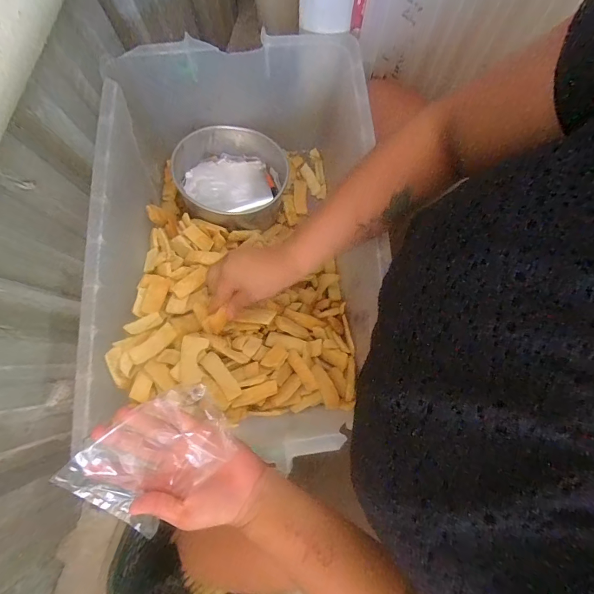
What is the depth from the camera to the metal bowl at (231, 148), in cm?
56.7
